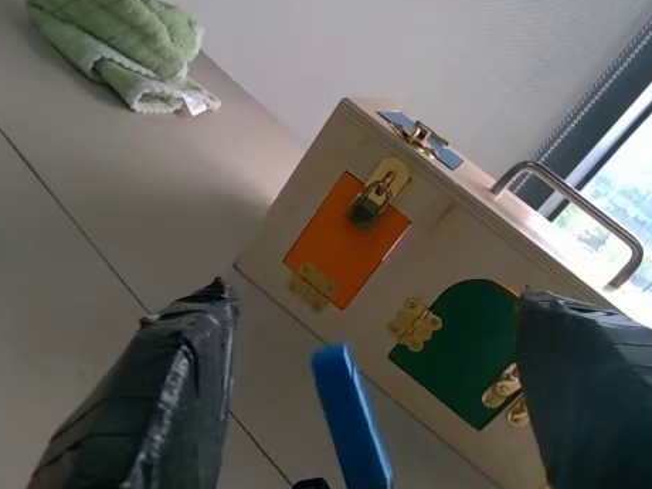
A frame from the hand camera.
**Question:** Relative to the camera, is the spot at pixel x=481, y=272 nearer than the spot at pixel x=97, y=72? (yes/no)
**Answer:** yes

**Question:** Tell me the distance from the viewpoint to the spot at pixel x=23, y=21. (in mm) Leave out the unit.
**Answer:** 464

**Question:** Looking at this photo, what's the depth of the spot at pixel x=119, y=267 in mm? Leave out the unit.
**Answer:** 279

